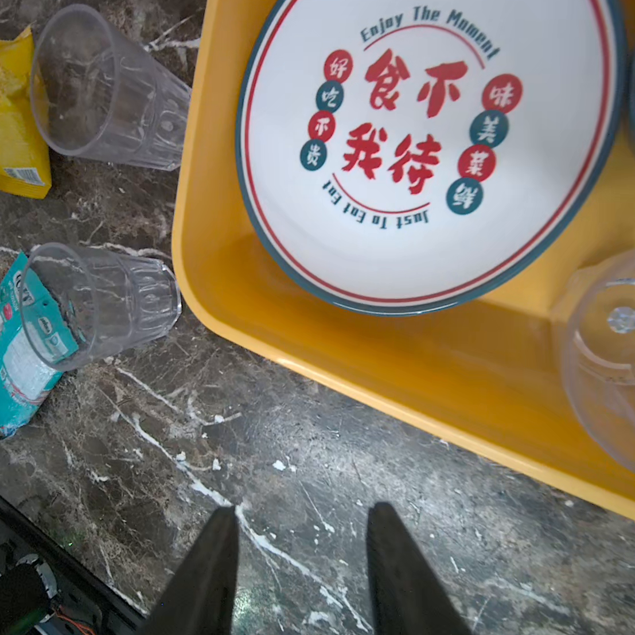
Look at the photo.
<question>Direction in the image for moving the yellow snack bag near column 11, row 161 to the teal packet near column 11, row 374? Answer up or down.</question>
<answer>down</answer>
<question>If the robot moves its gripper to the right, does the gripper move away from the yellow snack bag near column 11, row 161? Answer yes or no.</question>
<answer>yes</answer>
<question>In this wrist-camera image, is the teal packet near column 11, row 374 farther from the camera than the plastic bin near column 458, row 369 or closer to it?</question>
<answer>farther</answer>
